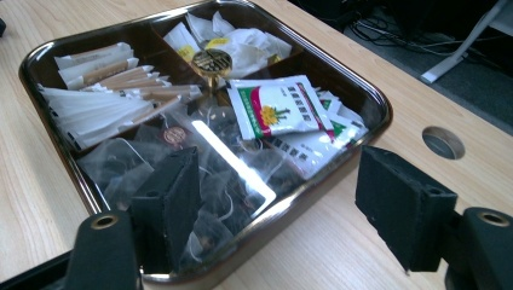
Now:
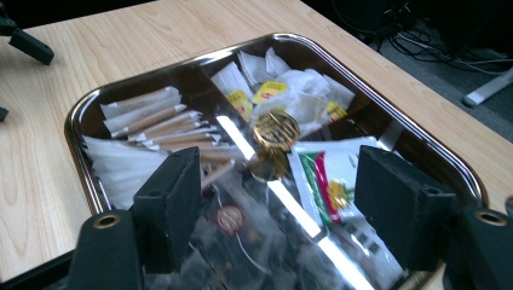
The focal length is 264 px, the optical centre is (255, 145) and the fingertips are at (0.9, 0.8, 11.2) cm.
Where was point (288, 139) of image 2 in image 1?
[222, 68]
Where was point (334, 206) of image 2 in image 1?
[266, 123]
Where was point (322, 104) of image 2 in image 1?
[260, 53]
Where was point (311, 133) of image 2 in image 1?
[250, 74]
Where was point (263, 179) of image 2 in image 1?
[206, 108]
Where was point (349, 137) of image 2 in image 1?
[283, 75]
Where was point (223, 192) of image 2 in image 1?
[170, 118]
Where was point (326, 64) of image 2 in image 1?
[266, 23]
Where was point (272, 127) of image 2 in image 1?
[209, 60]
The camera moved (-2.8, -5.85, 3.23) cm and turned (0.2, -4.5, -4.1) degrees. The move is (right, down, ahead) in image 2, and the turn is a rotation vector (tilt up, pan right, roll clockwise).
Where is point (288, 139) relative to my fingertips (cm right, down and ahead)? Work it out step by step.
Match in image 1: (222, 68)
Lens distortion: small
Without the rotation = (222, 68) rotated by (-0.2, 4.5, 4.1) degrees = (248, 68)
Parallax in y = 68 - 139 = -71 px
Pixels from centre = 68 - 145 = -77 px
Depth = (focal length * move down - pixels from centre * move ahead) / parallax = (264 * (-5.85) - (-77) * 3.23) / (-71) = (-1544.4 - (-248.71)) / (-71) = -1295.69 / (-71) = 18.2 cm
Right of the camera = (x - centre x) * depth / focal length = (288 - 255) * 18.2 / 264 = 2.3 cm
Down from the camera = (y - centre y) * depth / focal length = (139 - 145) * 18.2 / 264 = -0.4 cm
From the fingertips = (right, down, depth) - fingertips = (2.3, -0.4, 18.2) - (0.9, 0.8, 11.2) = (1.4, -1.2, 7.0) cm
Between the fingers? no
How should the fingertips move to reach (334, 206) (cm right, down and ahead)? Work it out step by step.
Match in image 1: (266, 123)
Lens distortion: small
Without the rotation = (266, 123) rotated by (-0.2, 4.5, 4.1) degrees = (288, 125)
Parallax in y = 125 - 206 = -81 px
Pixels from centre = 125 - 145 = -20 px
Depth = (focal length * move down - pixels from centre * move ahead) / parallax = (264 * (-5.85) - (-20) * 3.23) / (-81) = (-1544.4 - (-64.6)) / (-81) = -1479.8 / (-81) = 18.3 cm
Right of the camera = (x - centre x) * depth / focal length = (334 - 255) * 18.3 / 264 = 5.5 cm
Down from the camera = (y - centre y) * depth / focal length = (206 - 145) * 18.3 / 264 = 4.2 cm
From the fingertips = (right, down, depth) - fingertips = (5.5, 4.2, 18.3) - (0.9, 0.8, 11.2) = (4.6, 3.4, 7.1) cm
Between the fingers? no
